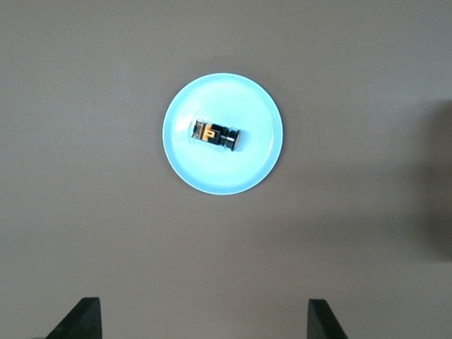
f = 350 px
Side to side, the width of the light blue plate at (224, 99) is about 0.187 metres.
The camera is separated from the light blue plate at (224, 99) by 0.549 metres.
